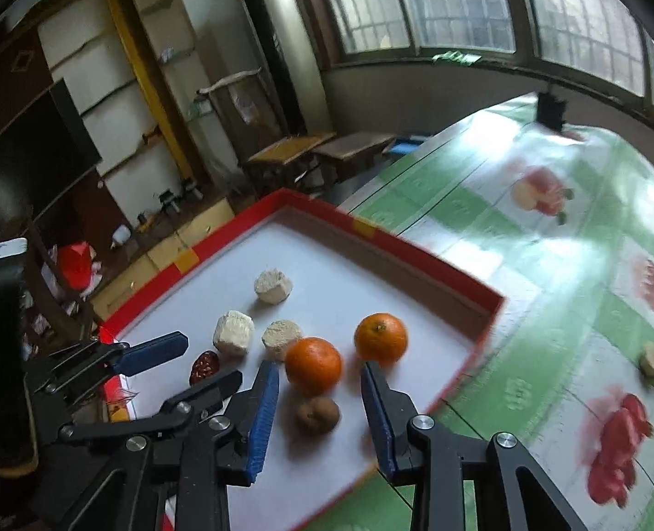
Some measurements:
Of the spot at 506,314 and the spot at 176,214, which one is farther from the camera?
the spot at 176,214

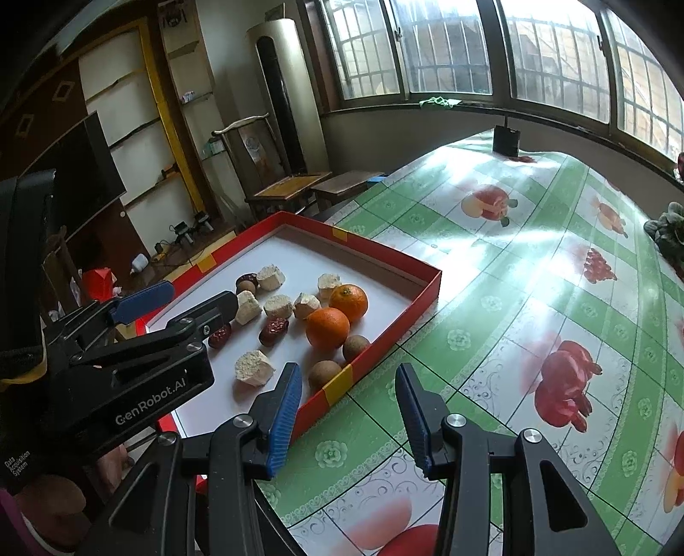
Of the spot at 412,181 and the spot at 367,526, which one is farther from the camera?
the spot at 412,181

